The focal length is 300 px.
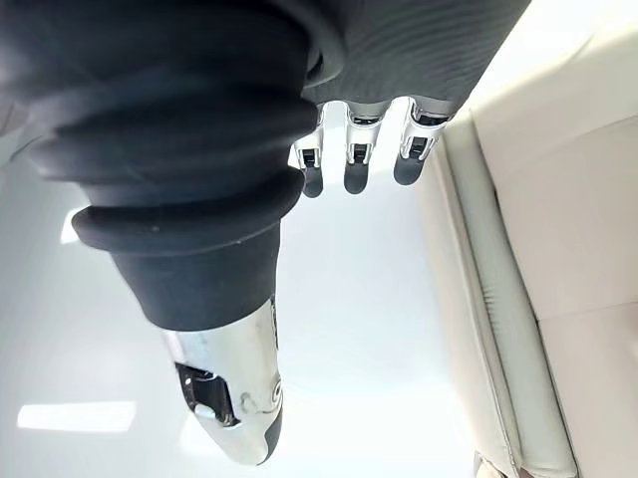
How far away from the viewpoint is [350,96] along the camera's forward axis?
8.0 centimetres

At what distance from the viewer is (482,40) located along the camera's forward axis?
62 mm

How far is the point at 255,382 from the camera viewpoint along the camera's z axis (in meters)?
0.066

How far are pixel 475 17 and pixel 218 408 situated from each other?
0.094m

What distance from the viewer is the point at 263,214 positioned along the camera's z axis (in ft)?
0.183

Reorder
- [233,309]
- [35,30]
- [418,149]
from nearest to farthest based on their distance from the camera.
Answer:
[35,30] < [233,309] < [418,149]

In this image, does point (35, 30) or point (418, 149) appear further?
point (418, 149)

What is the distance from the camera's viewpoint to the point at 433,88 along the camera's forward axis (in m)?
0.077

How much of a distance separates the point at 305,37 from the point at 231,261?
0.136ft

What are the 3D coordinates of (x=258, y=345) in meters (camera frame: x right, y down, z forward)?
(-0.012, 0.021, 0.065)

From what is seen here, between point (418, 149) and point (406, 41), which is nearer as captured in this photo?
point (406, 41)

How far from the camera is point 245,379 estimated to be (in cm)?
6.5

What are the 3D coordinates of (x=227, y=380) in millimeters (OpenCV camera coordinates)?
(-18, 28, 63)

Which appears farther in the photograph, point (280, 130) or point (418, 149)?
point (418, 149)

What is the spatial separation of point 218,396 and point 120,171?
0.154ft

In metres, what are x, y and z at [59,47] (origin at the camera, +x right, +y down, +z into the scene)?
(-0.032, -0.026, 0.037)

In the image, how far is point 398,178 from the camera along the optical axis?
0.163 metres

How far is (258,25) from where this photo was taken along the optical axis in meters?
0.044

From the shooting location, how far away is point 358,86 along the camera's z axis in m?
0.075

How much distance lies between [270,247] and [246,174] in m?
0.016

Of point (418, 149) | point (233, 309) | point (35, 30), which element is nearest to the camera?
point (35, 30)

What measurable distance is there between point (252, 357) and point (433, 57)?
7.7 centimetres
